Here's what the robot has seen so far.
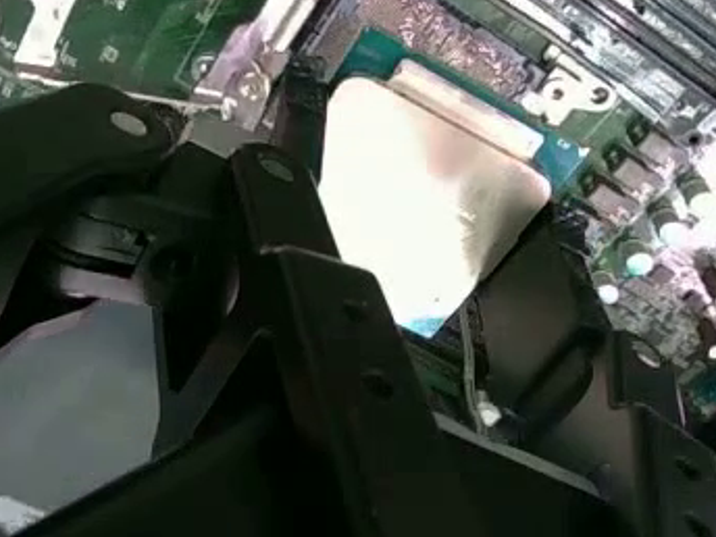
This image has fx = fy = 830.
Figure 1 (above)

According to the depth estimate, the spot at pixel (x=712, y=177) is 24.3 centimeters from the camera.
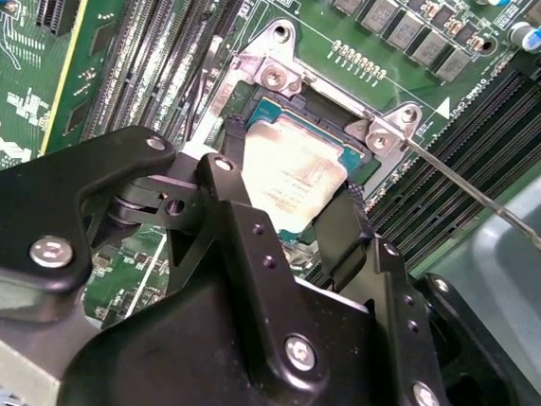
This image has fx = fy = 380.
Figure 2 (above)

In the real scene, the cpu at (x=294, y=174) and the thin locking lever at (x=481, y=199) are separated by 6.5 centimeters, point to point.
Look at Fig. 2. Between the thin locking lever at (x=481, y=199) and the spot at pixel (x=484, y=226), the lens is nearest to the thin locking lever at (x=481, y=199).
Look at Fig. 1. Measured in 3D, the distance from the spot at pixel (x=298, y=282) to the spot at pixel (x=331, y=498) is 2.5 centimeters.
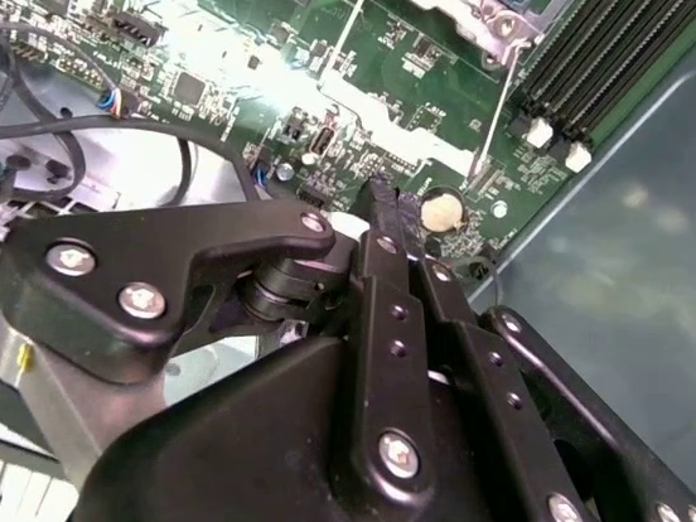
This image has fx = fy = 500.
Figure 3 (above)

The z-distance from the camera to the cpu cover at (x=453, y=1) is 18.0 centimeters.
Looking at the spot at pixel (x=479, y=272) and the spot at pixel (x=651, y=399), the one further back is the spot at pixel (x=479, y=272).
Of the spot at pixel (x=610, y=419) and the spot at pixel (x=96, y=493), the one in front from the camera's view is the spot at pixel (x=96, y=493).
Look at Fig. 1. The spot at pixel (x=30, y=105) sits 9.6 centimeters from the camera.
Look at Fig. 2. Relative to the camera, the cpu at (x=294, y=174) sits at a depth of 14.5 centimeters.
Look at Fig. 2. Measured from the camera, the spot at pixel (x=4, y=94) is 14.0 centimeters away.
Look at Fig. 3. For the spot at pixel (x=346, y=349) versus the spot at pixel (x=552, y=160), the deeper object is the spot at pixel (x=552, y=160).
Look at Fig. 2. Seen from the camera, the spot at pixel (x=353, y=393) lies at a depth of 7.0 centimeters.
